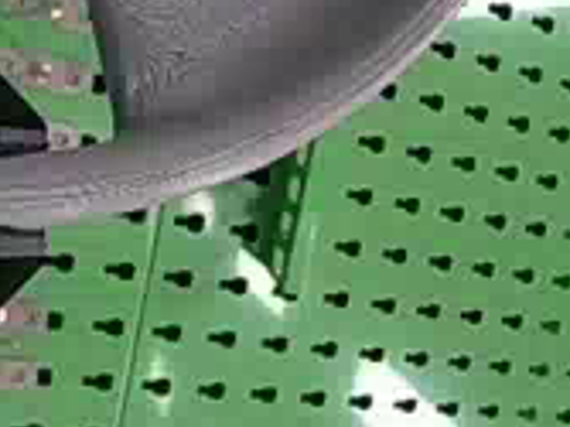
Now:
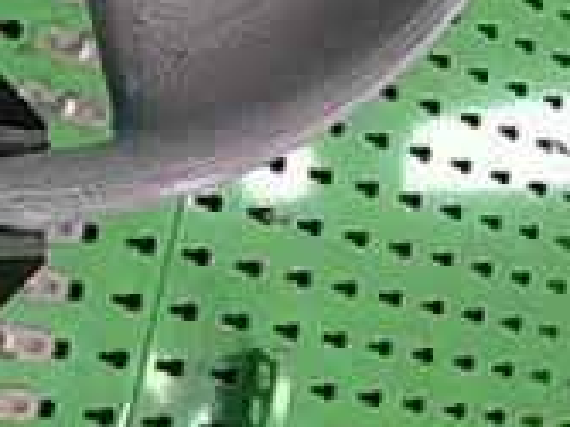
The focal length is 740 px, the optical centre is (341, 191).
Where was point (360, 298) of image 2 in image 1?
[399, 98]
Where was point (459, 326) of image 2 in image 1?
[502, 134]
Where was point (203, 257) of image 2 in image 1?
hidden
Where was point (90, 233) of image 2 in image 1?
hidden
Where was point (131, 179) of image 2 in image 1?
moved
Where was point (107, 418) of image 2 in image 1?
[137, 210]
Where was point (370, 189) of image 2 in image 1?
out of view
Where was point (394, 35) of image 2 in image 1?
moved
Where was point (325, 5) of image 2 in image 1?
moved
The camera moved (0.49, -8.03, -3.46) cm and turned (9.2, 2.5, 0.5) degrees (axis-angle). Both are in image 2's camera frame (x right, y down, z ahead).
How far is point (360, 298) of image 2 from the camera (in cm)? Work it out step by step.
Same point in image 1: (399, 98)
Lens distortion: small
With the camera's turn undone = (399, 98) rotated by (-9.2, -2.5, -0.5) degrees = (366, 217)
Shift in y = 217 - 298 = -81 px
Pixels from centre = 217 - 191 = 26 px
Depth = (focal length * move down - pixels from centre * move ahead) / shift = (740 * (-8.03) - 26 * (-3.46)) / (-81) = (-5942.2 - (-89.96)) / (-81) = -5852.24 / (-81) = 72.2 cm
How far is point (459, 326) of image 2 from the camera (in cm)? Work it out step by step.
Same point in image 1: (502, 134)
Lens distortion: small
With the camera's turn undone = (502, 134) rotated by (-9.2, -2.5, -0.5) degrees = (468, 252)
Shift in y = 252 - 326 = -74 px
Pixels from centre = 252 - 191 = 61 px
Depth = (focal length * move down - pixels from centre * move ahead) / shift = (740 * (-8.03) - 61 * (-3.46)) / (-74) = (-5942.2 - (-211.06)) / (-74) = -5731.14 / (-74) = 77.4 cm
